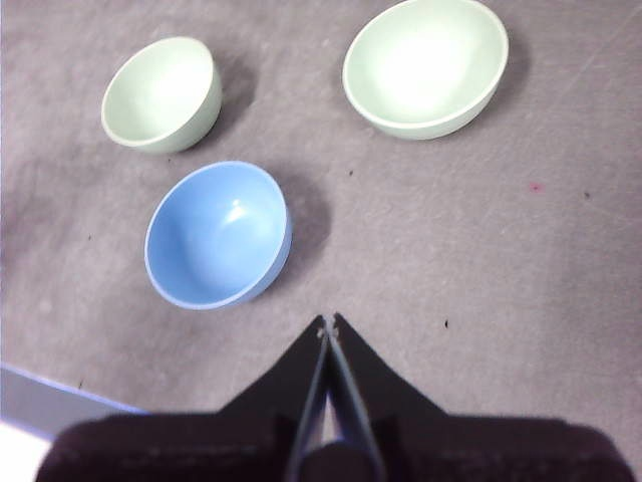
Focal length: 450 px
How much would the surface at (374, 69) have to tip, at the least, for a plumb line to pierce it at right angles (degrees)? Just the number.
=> 59
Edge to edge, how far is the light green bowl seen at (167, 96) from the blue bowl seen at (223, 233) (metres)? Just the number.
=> 0.055
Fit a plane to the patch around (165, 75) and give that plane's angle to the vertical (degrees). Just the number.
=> 38
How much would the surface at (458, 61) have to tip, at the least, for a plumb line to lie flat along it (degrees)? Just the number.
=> 54
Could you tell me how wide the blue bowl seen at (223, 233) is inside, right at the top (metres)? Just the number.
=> 0.130
